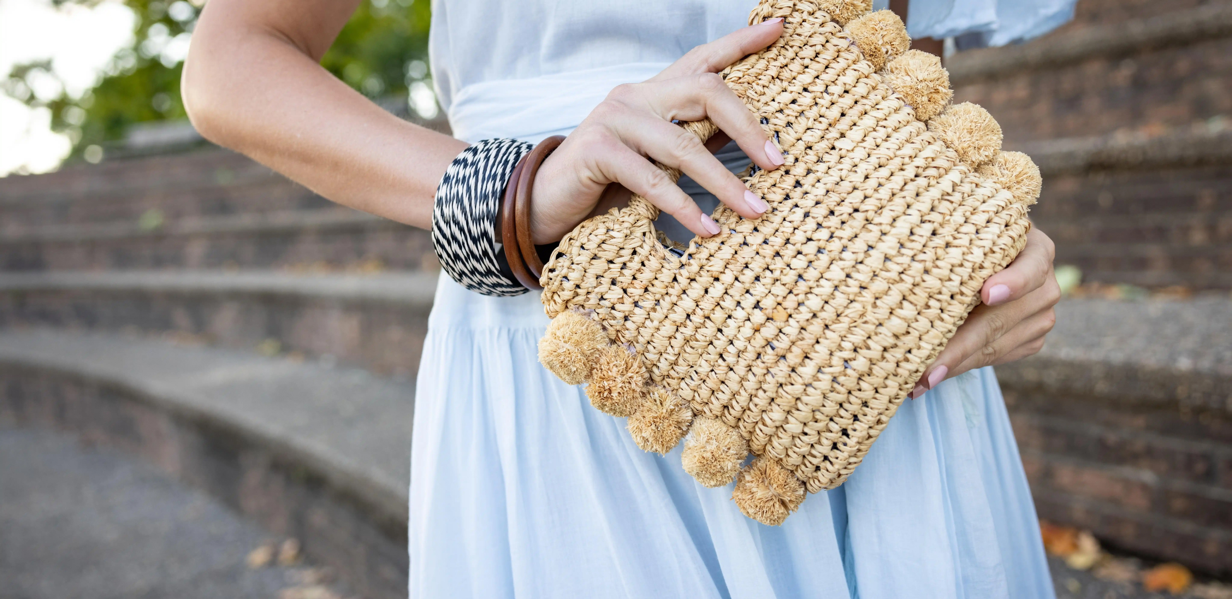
What gripper opening do I need for the straw pom pom near (969, 132) in millimeters? Leave out the unit. 35
Compute the real length of the brown wooden bangle near (526, 205). (Unit: millimeters) Leave out the unit. 73
How distant is the straw pom pom near (969, 132) from the brown wooden bangle near (526, 205) in millimeters? Leave out the unit. 224
Check the length of the black and white striped bracelet near (476, 216). (Unit: millimeters) Leave out the unit. 79
